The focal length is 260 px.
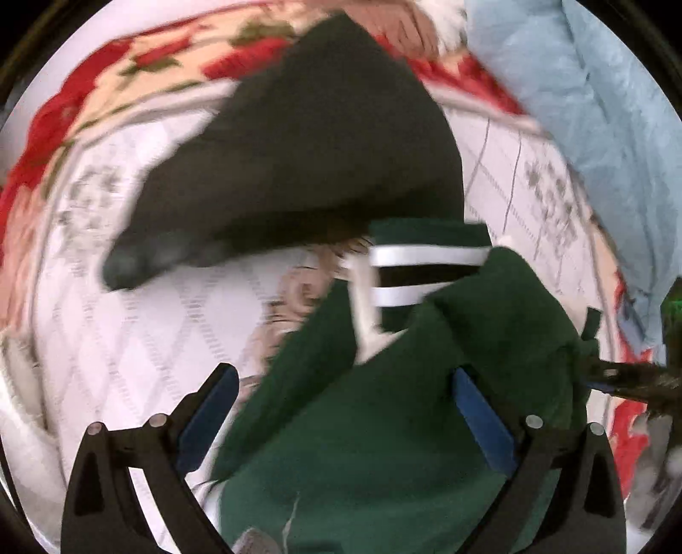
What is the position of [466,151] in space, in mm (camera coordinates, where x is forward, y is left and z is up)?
(223, -131, 142)

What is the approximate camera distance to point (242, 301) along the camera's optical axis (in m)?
0.169

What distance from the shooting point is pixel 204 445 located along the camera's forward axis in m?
0.067

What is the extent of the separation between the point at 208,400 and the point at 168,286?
0.416 feet

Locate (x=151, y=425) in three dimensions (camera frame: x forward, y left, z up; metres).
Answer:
(0.055, 0.058, -0.042)

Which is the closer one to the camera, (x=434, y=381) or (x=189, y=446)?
(x=189, y=446)

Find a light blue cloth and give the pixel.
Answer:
(596,128)

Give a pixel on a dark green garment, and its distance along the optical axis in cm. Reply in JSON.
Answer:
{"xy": [383, 426], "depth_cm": 10.4}

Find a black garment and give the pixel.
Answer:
[319, 149]

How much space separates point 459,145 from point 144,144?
352 millimetres

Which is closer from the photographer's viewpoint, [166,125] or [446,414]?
[446,414]

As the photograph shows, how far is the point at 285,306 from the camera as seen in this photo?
6.85 inches

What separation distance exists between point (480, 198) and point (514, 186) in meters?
0.064

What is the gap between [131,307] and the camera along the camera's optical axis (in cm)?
15.7

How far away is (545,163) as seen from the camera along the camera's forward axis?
24.7 cm

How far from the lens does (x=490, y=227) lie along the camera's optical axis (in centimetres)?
20.8

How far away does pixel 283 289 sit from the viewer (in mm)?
176

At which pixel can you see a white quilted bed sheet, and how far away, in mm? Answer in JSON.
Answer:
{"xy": [128, 341], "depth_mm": 152}

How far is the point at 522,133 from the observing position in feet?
0.831

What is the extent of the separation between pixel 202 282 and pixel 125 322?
0.267 ft

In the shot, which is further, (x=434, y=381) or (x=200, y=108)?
(x=200, y=108)
